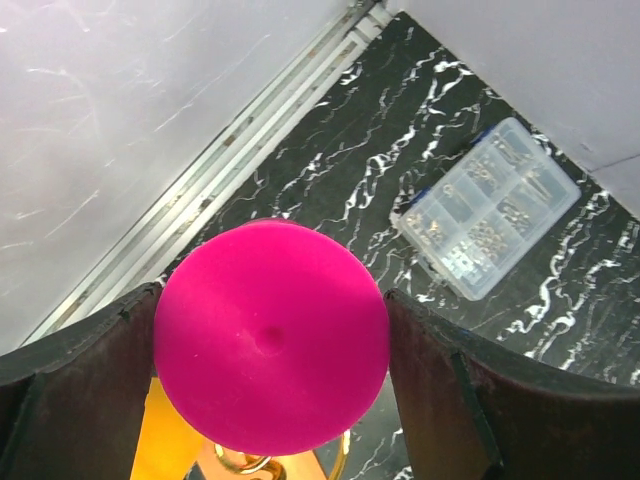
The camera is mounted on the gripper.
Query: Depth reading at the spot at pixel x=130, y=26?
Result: 24.2 centimeters
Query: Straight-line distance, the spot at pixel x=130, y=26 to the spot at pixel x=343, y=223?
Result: 35.1 centimeters
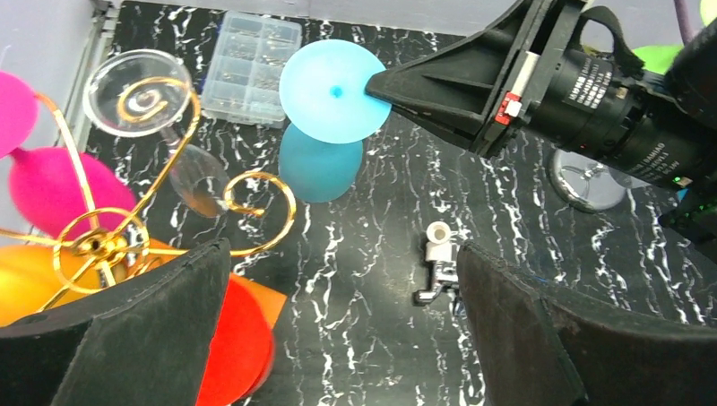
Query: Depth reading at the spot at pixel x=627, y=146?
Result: 22.9 centimeters
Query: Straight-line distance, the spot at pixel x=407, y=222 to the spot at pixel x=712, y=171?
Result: 43.4 centimeters
